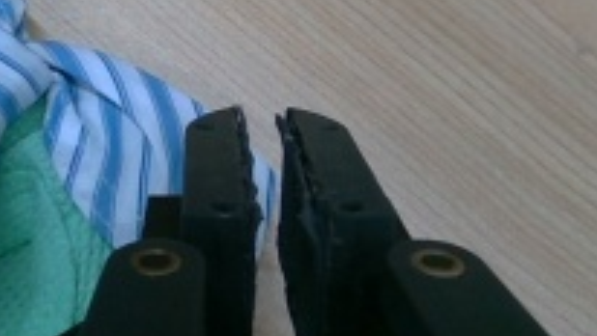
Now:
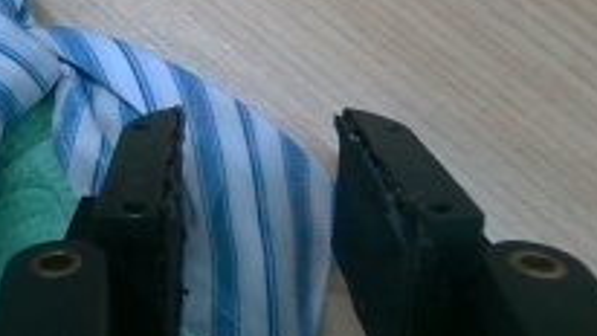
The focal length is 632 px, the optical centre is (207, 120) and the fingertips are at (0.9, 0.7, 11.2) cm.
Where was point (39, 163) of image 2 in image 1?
[27, 149]
